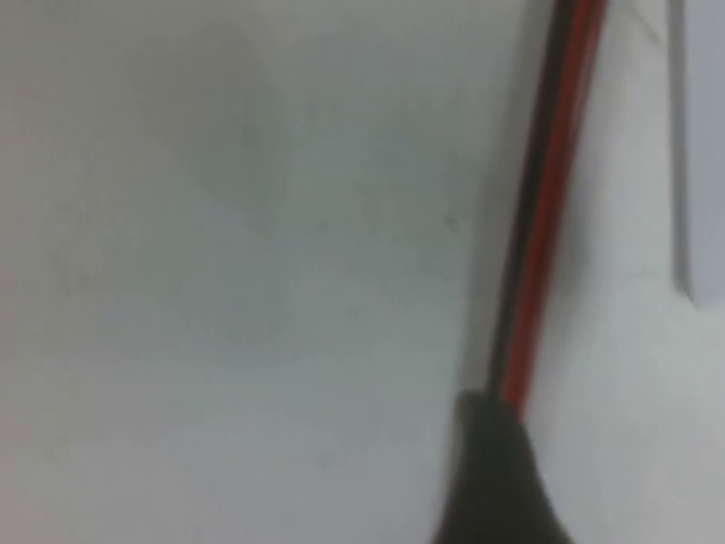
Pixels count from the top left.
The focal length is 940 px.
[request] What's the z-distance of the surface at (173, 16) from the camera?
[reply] 0.132 meters
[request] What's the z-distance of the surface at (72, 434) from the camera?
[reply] 0.155 meters
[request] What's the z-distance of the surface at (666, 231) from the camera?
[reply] 0.150 meters
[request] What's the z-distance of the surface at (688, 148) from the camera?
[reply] 0.145 meters
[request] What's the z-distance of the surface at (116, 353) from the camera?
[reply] 0.151 meters
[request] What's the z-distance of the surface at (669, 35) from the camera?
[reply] 0.143 meters
